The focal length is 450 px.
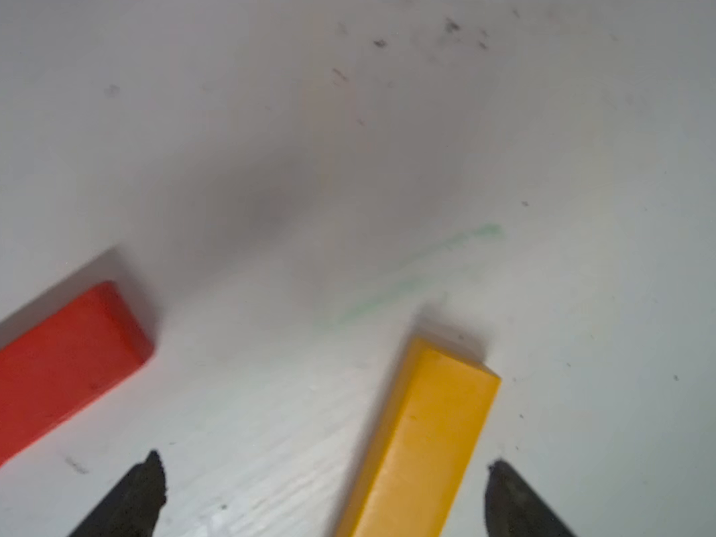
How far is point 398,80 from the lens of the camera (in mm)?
158

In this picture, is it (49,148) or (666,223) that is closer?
(49,148)

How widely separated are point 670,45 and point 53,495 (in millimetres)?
268

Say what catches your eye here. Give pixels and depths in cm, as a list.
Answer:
- loose amber block (412, 486): 15.9 cm

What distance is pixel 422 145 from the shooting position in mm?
162

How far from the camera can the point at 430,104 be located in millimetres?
160

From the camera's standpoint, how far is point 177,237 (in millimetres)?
150

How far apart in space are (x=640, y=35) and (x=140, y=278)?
19.7cm

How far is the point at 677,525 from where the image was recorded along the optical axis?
0.193m

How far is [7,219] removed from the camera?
0.139 meters

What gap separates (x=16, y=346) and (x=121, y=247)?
0.135 feet

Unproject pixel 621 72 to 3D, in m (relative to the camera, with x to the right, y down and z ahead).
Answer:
(0.095, -0.067, 0.171)

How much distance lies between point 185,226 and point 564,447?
0.158 metres

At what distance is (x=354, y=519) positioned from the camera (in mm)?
162

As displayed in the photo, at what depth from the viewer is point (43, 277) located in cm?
14.4

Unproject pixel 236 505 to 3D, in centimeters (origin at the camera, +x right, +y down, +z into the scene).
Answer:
(-4.4, 7.8, 16.4)

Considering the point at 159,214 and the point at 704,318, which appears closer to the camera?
the point at 159,214

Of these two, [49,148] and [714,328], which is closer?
[49,148]
